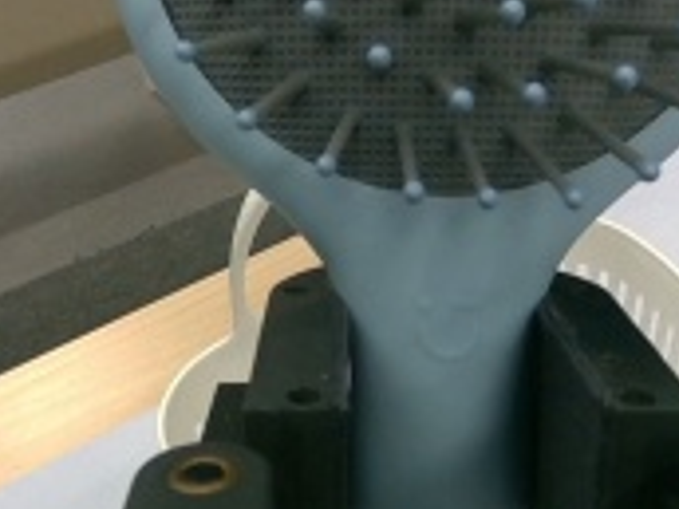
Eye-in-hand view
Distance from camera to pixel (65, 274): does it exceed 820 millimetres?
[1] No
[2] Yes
[2] Yes
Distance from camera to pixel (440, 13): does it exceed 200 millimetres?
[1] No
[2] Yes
[1] No
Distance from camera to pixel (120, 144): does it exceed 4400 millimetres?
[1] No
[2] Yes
[1] No
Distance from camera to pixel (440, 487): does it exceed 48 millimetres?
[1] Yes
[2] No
[1] Yes
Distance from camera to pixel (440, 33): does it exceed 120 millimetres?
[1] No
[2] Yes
[1] No
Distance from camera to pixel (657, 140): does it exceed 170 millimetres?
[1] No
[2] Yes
[1] No
